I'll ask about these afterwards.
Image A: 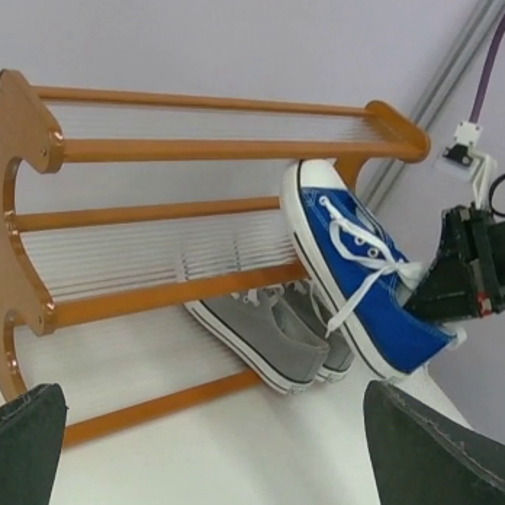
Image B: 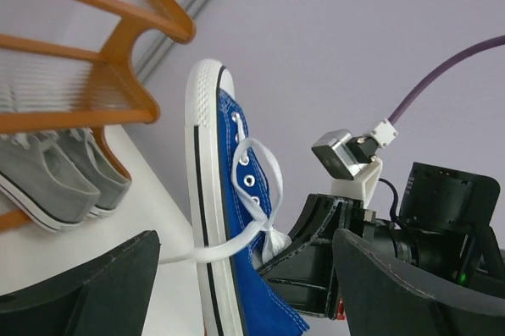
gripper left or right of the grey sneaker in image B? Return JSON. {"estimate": "right"}
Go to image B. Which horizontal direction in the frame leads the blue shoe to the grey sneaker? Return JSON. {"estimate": "left"}
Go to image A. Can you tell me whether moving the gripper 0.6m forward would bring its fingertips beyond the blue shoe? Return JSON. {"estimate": true}
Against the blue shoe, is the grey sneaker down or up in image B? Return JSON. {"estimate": "up"}
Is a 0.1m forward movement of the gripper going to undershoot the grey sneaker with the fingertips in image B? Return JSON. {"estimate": true}
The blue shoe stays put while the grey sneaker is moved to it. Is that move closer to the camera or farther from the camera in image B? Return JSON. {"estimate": "closer"}
